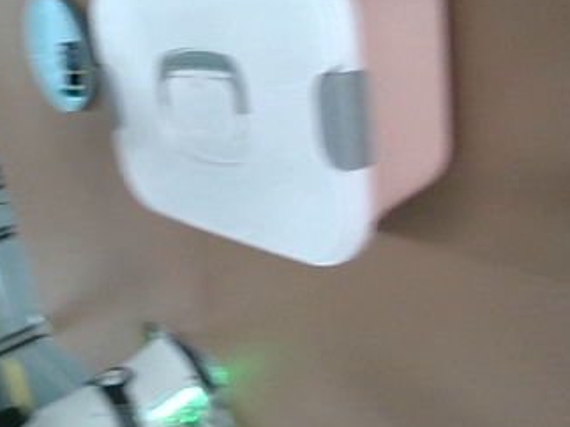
From where the picture was taken, the surface at [422, 163] is about 22 inches away.
In this image, the depth of the surface at [373, 256] is roughly 27 inches.
The surface at [373, 256] and the surface at [22, 67] are 33 inches apart.
The surface at [555, 357] has a depth from the camera of 23 inches.
